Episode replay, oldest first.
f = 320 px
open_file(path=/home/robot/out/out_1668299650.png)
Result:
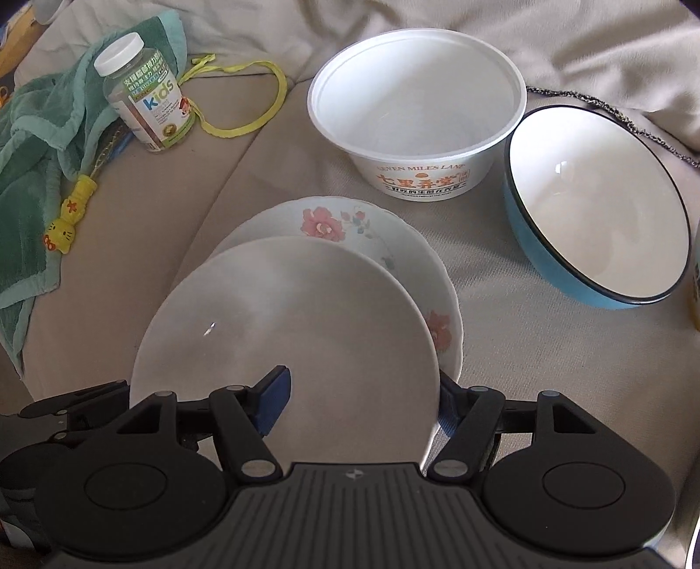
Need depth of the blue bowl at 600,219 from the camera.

About 205 mm from the camera.

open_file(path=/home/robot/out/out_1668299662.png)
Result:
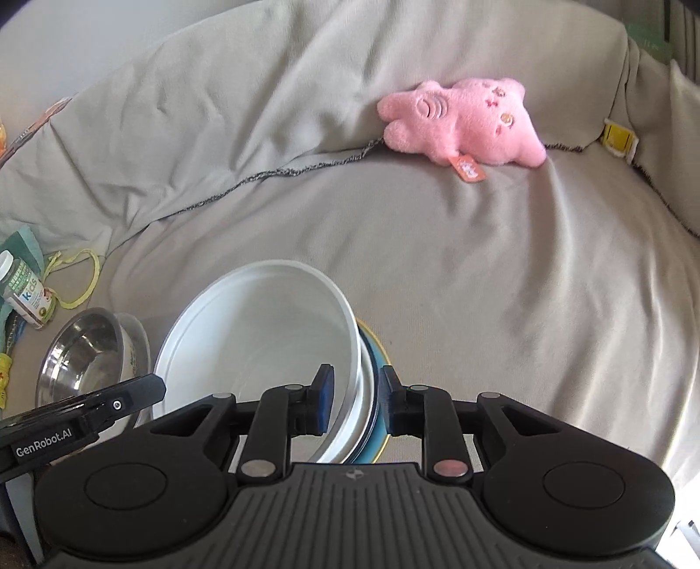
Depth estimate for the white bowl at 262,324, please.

Looks like 170 mm.

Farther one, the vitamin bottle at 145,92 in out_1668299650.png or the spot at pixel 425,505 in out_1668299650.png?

The vitamin bottle at 145,92 in out_1668299650.png is deeper.

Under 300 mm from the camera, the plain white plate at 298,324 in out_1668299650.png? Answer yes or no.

Yes.

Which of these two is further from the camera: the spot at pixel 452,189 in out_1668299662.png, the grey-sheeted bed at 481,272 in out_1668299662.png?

The spot at pixel 452,189 in out_1668299662.png is the more distant one.

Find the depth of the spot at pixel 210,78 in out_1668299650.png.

382 mm from the camera.

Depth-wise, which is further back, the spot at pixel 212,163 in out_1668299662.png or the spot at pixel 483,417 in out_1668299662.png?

The spot at pixel 212,163 in out_1668299662.png is more distant.

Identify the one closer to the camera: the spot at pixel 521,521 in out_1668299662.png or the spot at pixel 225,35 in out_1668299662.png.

The spot at pixel 521,521 in out_1668299662.png is closer to the camera.

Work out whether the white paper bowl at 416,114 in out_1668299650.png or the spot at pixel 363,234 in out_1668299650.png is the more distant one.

My answer is the white paper bowl at 416,114 in out_1668299650.png.

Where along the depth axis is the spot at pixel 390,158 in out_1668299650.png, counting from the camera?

Roughly 166 mm from the viewpoint.

